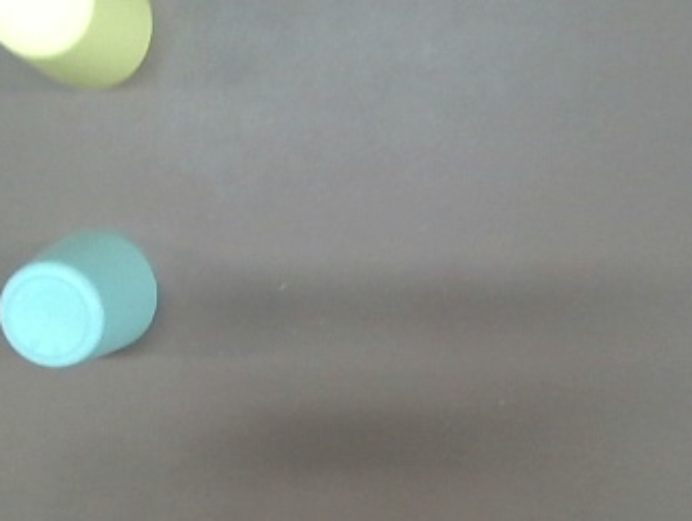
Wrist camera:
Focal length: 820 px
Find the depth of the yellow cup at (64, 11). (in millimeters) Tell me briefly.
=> Approximately 402 millimeters.
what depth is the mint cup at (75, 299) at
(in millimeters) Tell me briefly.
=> That's 418 millimeters.
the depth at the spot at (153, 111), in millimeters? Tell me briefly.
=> It's about 490 millimeters away.
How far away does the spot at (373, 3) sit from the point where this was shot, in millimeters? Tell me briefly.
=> Depth: 482 millimeters.
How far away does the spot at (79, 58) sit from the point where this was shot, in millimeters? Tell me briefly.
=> It's about 426 millimeters away.
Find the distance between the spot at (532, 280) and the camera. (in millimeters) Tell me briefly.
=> 501 millimeters or so.
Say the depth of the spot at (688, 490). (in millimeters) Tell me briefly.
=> Roughly 517 millimeters.
